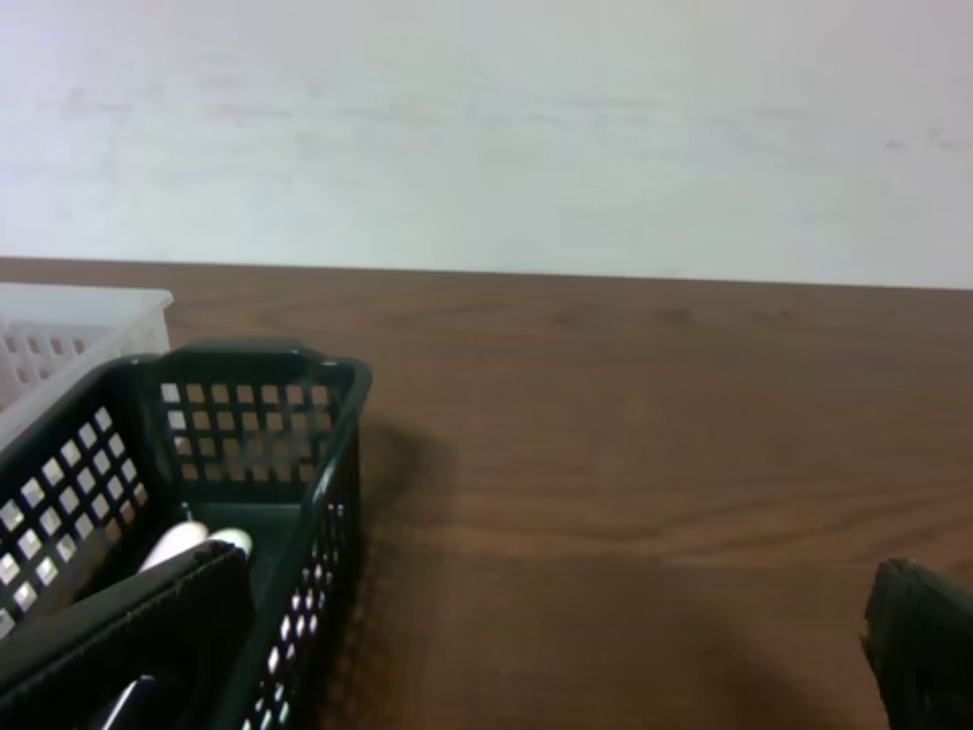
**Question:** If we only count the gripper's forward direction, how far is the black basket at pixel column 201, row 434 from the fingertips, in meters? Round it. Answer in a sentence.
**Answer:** The fingertips would come level with the black basket at pixel column 201, row 434 after a forward move of 0.21 metres.

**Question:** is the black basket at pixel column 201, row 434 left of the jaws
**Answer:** yes

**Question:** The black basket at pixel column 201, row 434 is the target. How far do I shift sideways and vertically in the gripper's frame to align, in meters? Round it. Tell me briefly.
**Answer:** It's 0.18 metres left and 0.10 metres down.

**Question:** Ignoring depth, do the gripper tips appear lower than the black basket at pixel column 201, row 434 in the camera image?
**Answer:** Yes.

